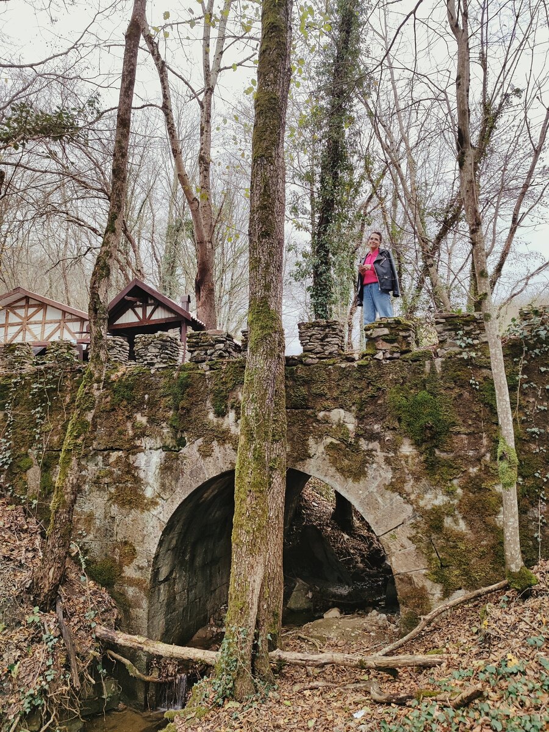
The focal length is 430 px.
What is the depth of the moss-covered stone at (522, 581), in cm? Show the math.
Edges: (509, 585), (535, 576)
Physical span ≈ 25.8 cm
Apparent span = √((535 - 509)² + (585 - 576)²) = 28 px
Distance from the camera = focal length × physical span / apparent span = 430 × 25.8 / 28 = 396.2 cm
